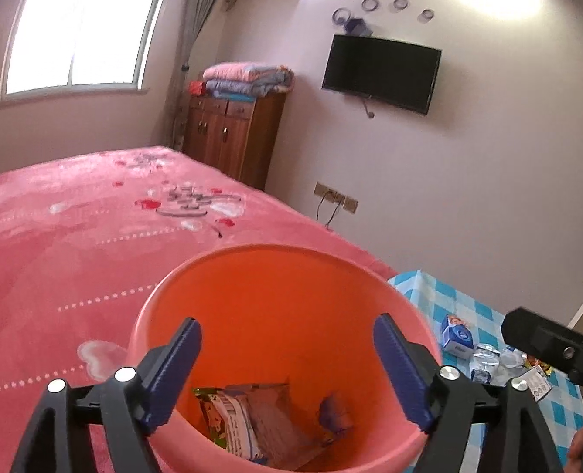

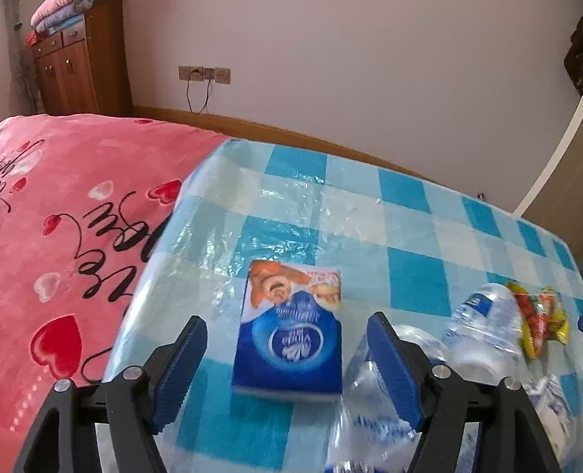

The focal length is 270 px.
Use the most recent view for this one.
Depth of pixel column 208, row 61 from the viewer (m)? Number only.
1.18
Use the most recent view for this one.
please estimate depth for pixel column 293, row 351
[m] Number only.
0.12
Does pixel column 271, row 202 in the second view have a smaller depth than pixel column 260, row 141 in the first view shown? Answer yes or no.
yes
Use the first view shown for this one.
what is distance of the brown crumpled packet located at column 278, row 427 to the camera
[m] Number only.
0.23
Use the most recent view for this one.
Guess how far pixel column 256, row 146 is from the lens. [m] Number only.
0.27
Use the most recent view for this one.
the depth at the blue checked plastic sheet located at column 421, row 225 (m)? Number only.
0.23
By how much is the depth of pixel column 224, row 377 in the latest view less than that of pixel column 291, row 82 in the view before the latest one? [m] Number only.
1.68
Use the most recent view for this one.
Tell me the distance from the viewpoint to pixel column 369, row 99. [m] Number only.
1.10
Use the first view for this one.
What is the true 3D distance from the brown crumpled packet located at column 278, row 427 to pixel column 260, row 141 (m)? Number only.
1.95
